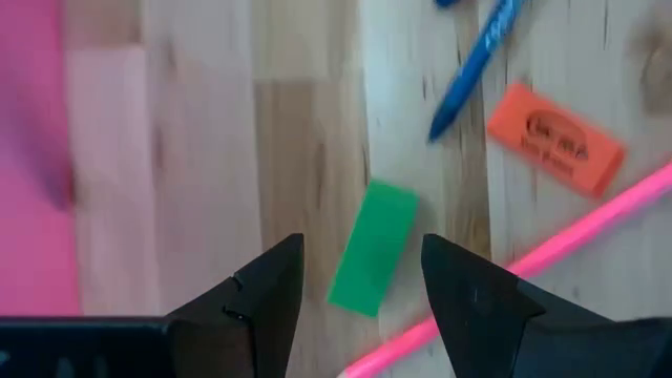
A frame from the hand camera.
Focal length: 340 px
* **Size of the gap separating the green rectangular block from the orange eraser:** 3.5 cm
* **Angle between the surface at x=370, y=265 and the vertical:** 84 degrees
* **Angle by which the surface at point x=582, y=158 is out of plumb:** 84 degrees
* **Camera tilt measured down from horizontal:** 85 degrees
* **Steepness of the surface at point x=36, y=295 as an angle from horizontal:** 1 degree
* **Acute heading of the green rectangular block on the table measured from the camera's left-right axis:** 70 degrees
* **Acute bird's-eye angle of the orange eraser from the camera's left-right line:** 33 degrees
